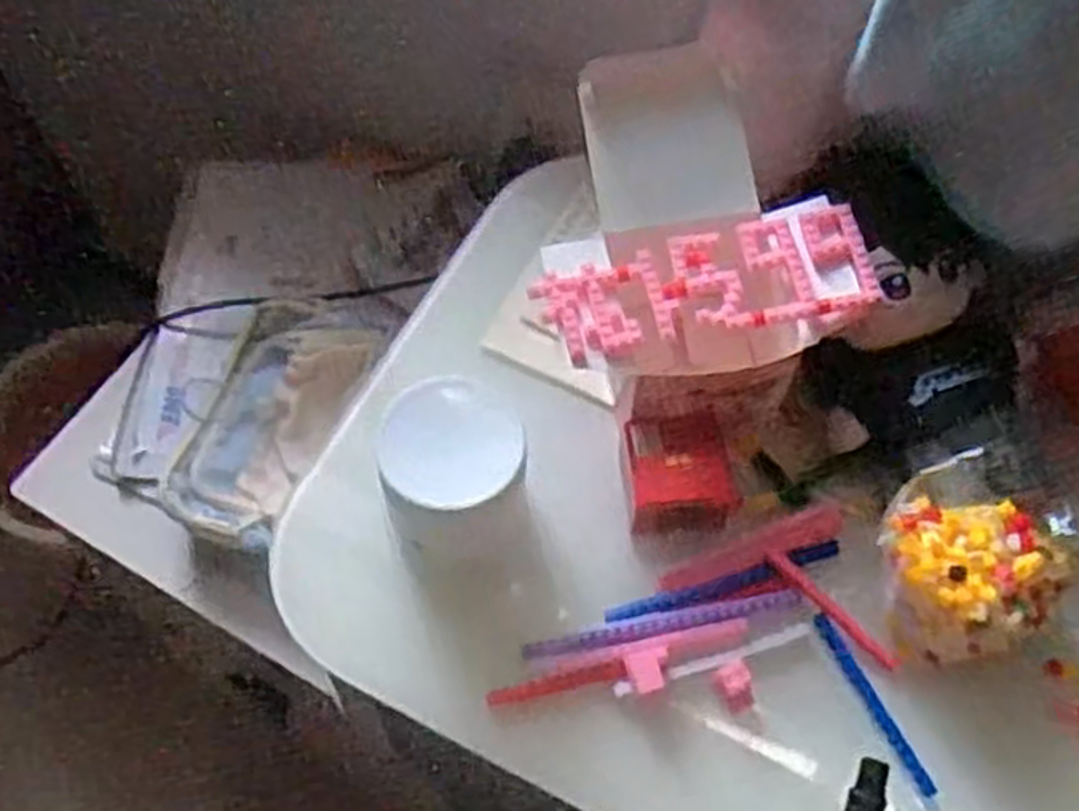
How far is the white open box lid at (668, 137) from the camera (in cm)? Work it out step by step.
Edges: (652, 51), (680, 223)
Real size ≈ 9.7 cm
Size in pixels = √((680 − 652)² + (223 − 51)²) = 174 px
Focal length ≈ 1070 px
Depth = focal length × real size / size in pixels = 1070 × 9.7 / 174 = 59.6 cm
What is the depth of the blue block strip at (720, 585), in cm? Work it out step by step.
Edges: (606, 622), (839, 548)
Real size ≈ 13.2 cm
Size in pixels = √((839 − 606)² + (622 − 548)²) = 244 px
Depth = focal length × real size / size in pixels = 1070 × 13.2 / 244 = 57.9 cm
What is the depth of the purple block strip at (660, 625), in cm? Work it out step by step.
Edges: (522, 653), (797, 596)
Real size ≈ 14.9 cm
Size in pixels = √((797 − 522)² + (653 − 596)²) = 281 px
Depth = focal length × real size / size in pixels = 1070 × 14.9 / 281 = 56.7 cm
